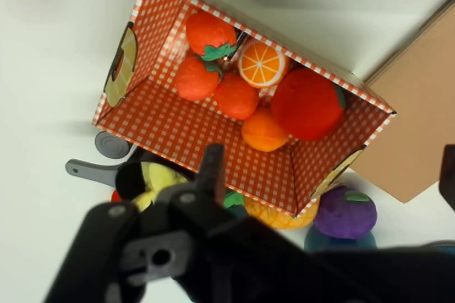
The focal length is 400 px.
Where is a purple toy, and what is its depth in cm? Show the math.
Pixel: (345, 219)
Endpoints: (339, 238), (354, 190)
Size in the image = sqrt((354 - 339)^2 + (238 - 190)^2) = 50 px
True size: about 6.6 cm
Depth = focal length * true size / size in the image = 400 * 6.6 / 50 = 52.8 cm
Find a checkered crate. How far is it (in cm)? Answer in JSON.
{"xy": [169, 125], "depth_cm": 47.4}
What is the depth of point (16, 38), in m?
0.496
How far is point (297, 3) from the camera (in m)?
0.445
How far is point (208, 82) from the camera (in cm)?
44.9
